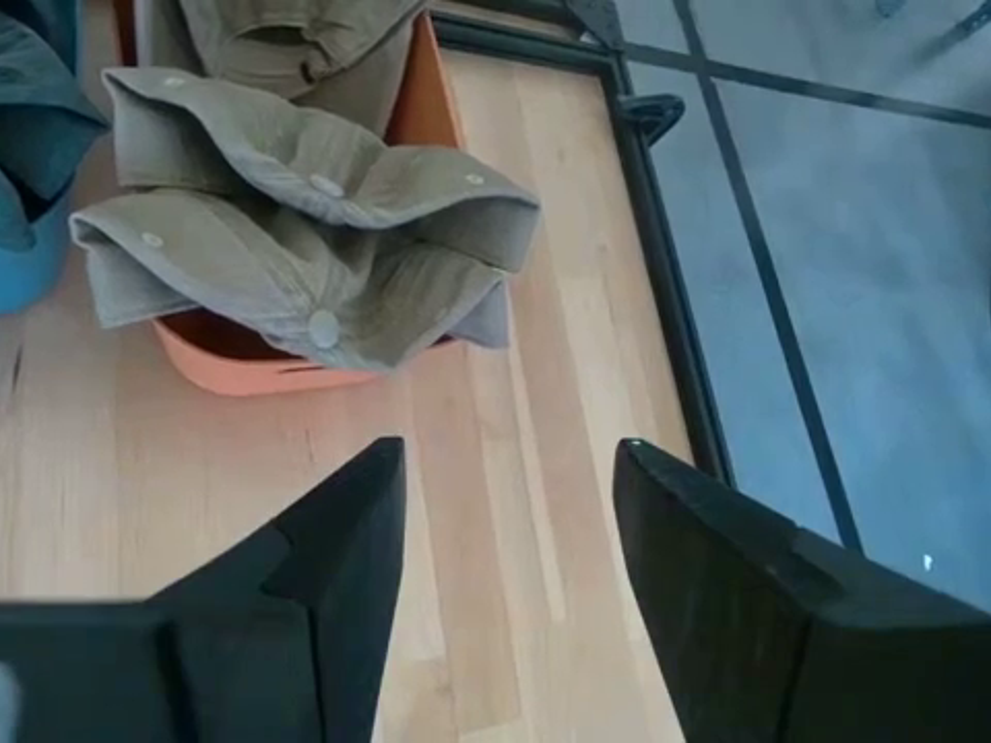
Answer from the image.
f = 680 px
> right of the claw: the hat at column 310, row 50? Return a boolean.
false
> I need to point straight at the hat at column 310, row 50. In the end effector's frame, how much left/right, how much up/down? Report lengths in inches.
3.8 inches left, 3.8 inches up
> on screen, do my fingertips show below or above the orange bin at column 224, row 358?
below
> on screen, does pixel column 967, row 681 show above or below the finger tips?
below
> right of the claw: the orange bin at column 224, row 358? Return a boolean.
false
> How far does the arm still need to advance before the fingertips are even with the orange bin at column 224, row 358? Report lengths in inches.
~8.1 inches
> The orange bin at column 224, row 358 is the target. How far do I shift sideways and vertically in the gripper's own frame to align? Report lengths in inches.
4.6 inches left, 2.1 inches down
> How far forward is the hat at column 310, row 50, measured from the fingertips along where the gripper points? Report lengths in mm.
~383 millimeters
